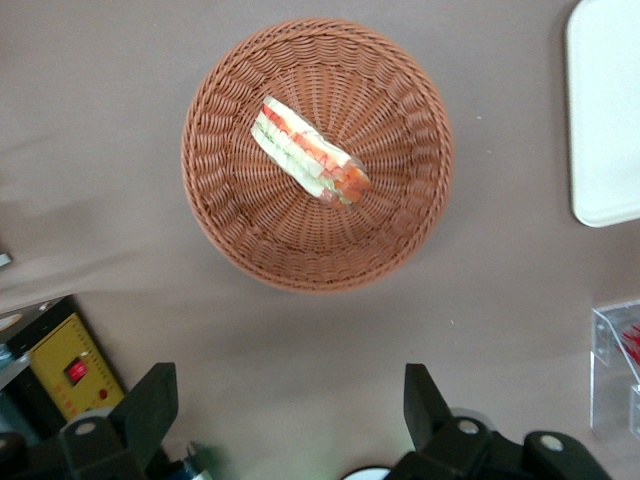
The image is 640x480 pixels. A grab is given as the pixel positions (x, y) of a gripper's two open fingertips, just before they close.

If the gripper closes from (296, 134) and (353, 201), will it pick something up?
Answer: No

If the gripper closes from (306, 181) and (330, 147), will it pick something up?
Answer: No

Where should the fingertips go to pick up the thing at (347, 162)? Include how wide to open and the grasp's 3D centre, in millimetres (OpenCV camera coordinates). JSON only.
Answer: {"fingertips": [[292, 202], [345, 123]], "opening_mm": 89, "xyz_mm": [-4, -76, 364]}

